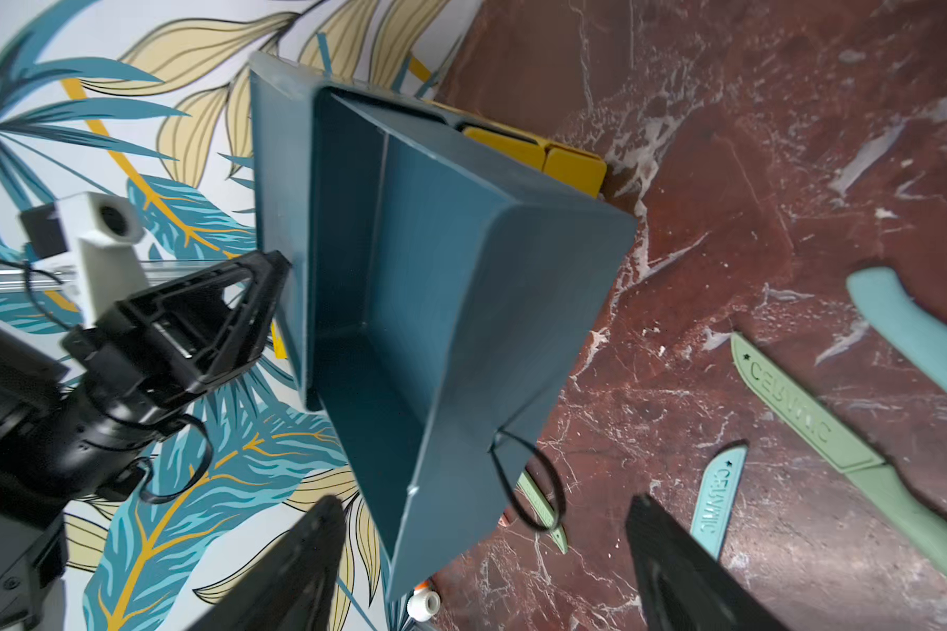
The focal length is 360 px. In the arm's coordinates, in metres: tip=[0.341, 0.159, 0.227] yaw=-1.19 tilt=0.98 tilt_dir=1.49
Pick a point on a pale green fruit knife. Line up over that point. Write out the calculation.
Pale green fruit knife: at (899, 511)
Where the gripper would land: (757, 380)
Offset right in the picture ~ 0.060 m
Offset up in the picture ~ -0.052 m
Picture right, in the arm's axes = (cos(yaw), sin(yaw)) = (cos(-1.19), sin(-1.19)) = (0.372, -0.928)
Picture up, in the arm's axes = (-sin(yaw), cos(yaw)) = (0.928, 0.372)
Move = offset right * picture right + offset up * picture up = 0.060 * (0.372, -0.928) + (-0.052) * (0.928, 0.372) = (-0.026, -0.075) m
Target = tip + move = (0.341, 0.159) + (-0.026, -0.075) = (0.315, 0.084) m
Length of the move = sqrt((-0.026)**2 + (-0.075)**2) = 0.079 m
Lined up before the move (within 0.02 m)? 0.079 >= 0.02, so no
